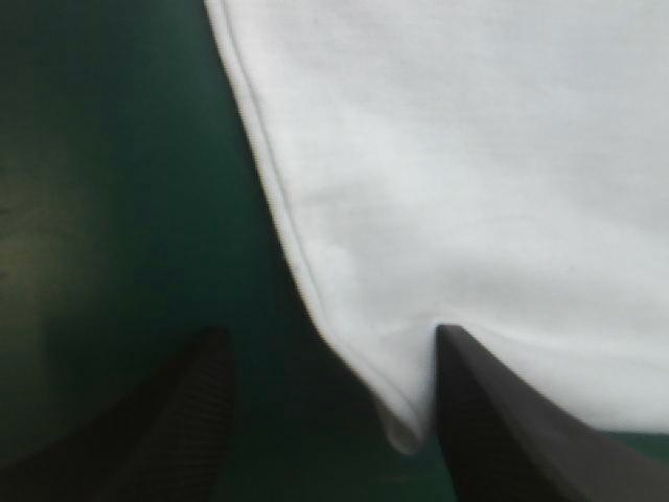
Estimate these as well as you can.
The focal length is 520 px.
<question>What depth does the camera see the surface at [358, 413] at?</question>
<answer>Approximately 130 millimetres.</answer>
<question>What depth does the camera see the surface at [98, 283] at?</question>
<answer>Approximately 114 millimetres.</answer>
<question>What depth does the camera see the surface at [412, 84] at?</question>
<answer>Approximately 120 millimetres.</answer>
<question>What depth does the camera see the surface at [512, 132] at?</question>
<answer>Approximately 126 millimetres.</answer>
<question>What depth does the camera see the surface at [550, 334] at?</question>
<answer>Approximately 129 millimetres.</answer>
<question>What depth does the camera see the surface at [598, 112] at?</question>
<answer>Approximately 129 millimetres.</answer>
